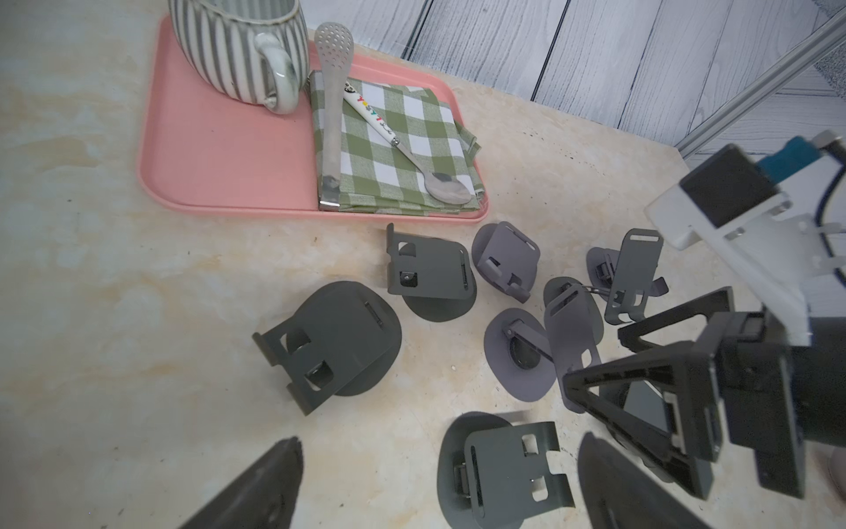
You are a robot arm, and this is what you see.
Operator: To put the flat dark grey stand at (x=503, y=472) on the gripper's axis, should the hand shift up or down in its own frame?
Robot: In the end effector's frame, the vertical direction toward the flat dark grey stand at (x=503, y=472) is down.
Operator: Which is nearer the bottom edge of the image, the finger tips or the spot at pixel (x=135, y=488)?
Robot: The spot at pixel (x=135, y=488) is nearer the bottom of the image than the finger tips.
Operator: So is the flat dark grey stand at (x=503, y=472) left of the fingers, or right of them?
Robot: To reach the flat dark grey stand at (x=503, y=472), the hand has to go right.
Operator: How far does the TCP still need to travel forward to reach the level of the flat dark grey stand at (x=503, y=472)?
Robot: In the gripper's forward direction, the gap from the tips to the flat dark grey stand at (x=503, y=472) measures 7.2cm.
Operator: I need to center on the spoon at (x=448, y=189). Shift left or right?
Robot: The lateral correction needed for the spoon at (x=448, y=189) is to the right.
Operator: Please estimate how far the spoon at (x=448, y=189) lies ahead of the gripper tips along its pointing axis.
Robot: The forward distance from the fingertips along the tool axis to the spoon at (x=448, y=189) is 25.2cm.
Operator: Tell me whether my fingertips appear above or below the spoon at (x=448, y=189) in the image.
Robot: In the image, the fingertips are below the spoon at (x=448, y=189).
